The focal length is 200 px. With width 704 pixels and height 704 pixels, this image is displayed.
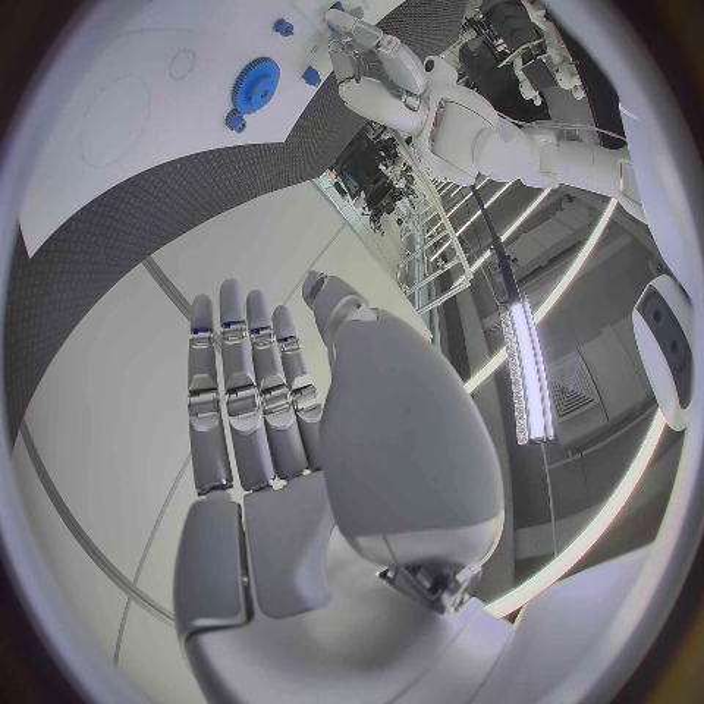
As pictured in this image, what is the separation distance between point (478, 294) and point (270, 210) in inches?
90.94

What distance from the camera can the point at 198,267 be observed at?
943 millimetres

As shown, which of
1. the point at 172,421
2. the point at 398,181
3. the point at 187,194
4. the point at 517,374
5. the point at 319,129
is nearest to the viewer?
the point at 187,194

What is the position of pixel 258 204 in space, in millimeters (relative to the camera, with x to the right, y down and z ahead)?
(-580, -789, 1119)

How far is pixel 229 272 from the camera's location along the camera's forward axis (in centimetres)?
104.1

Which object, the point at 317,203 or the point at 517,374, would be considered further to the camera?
the point at 317,203

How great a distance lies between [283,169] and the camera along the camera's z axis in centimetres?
40.9

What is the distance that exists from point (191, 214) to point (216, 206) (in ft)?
0.22

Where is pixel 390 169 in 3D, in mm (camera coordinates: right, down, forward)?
(432, -1393, 1564)

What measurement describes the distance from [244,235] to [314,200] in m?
0.57

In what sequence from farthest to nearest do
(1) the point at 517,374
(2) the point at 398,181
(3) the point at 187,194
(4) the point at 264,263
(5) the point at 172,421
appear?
(2) the point at 398,181 > (4) the point at 264,263 > (5) the point at 172,421 > (1) the point at 517,374 > (3) the point at 187,194

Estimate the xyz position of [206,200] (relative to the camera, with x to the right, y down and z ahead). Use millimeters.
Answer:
(-240, -209, 254)

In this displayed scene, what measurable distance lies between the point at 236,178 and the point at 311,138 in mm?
212

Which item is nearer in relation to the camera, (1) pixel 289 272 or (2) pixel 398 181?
(1) pixel 289 272

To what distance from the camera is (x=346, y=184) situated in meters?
1.68

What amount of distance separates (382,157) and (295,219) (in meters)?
0.99

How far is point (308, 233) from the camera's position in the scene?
1.31 metres

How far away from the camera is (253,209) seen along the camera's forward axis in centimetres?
110.0

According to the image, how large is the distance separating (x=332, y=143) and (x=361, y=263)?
926 millimetres

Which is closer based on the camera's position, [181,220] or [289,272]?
[181,220]

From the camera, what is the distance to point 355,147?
1.42 meters

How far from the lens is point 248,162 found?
27.5cm

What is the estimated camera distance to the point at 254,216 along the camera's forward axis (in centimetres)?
110.9
